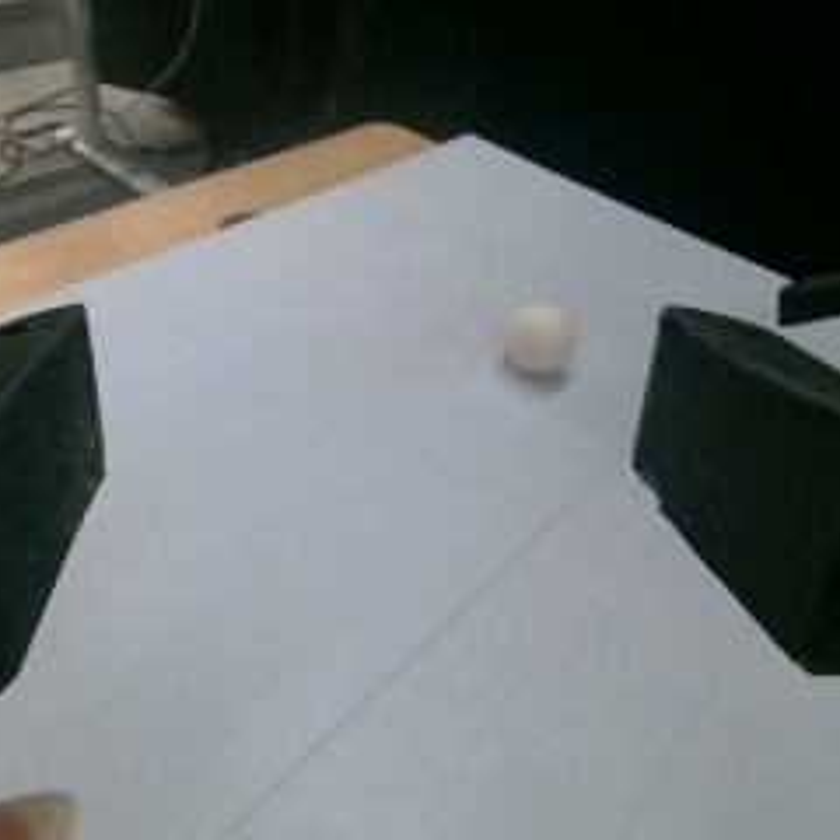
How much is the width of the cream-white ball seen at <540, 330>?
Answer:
Roughly 3.6 cm
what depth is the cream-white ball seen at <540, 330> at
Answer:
Roughly 41.6 cm
